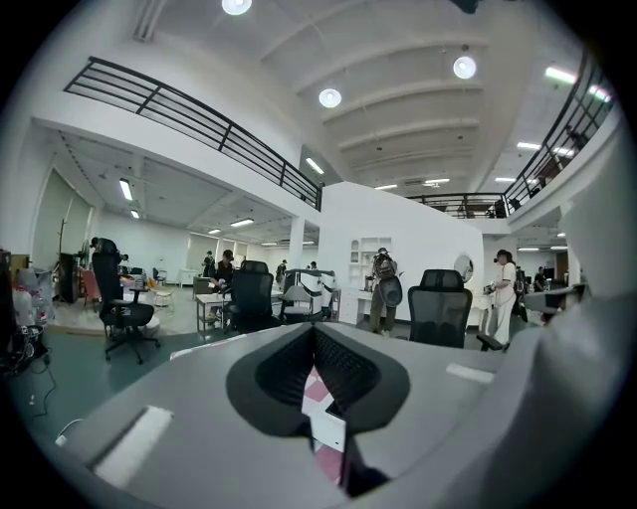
Q1. Which sits in front relative to the camera, pixel 411,227 or pixel 179,240?
A1. pixel 411,227

Q2. Could you work out the distance between pixel 328,268 and pixel 323,255 (feet)? Leave out the unit.
A2. 1.3

Q3. Camera-to-pixel 353,267 range (feet)? Leave out the unit.
A3. 11.8

Q4. Please report the distance between the lens and pixel 370,118. In feet, please. Leave out the unit.
A4. 13.7

Q5. Estimate, in the real 3D scene, the distance from pixel 343,115 to pixel 411,227. In feet, please. Leave out the unit.
A5. 15.2

Q6. Pixel 343,115 — depth (feet)? Leave out the unit.
A6. 13.9

Q7. In this picture, how far from the camera is pixel 328,268 (feet)? Leave out the unit.
A7. 13.0

